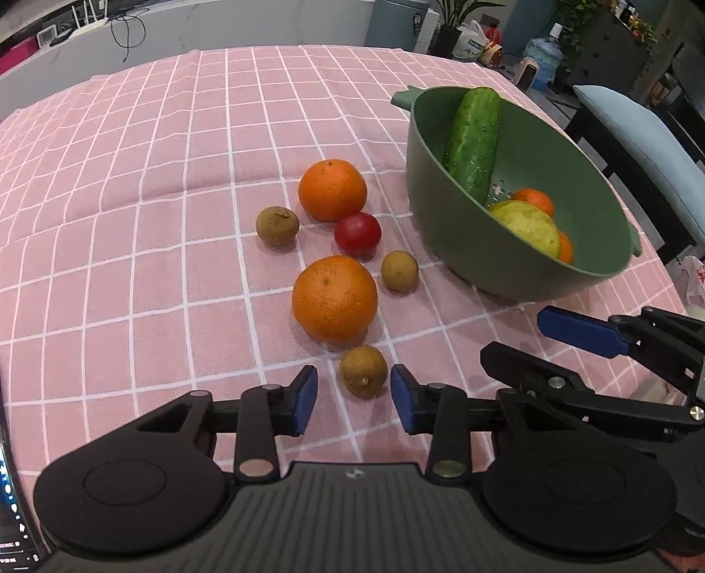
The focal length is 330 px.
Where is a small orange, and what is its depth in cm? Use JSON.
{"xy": [331, 187], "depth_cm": 20.4}
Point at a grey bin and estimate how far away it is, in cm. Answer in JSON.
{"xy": [395, 22], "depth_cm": 109.5}
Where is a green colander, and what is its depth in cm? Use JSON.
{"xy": [534, 156], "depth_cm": 26.6}
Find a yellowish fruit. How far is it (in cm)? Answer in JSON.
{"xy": [520, 217], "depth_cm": 18.9}
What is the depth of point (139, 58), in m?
0.944
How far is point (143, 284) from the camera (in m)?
0.180
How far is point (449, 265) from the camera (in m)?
0.219
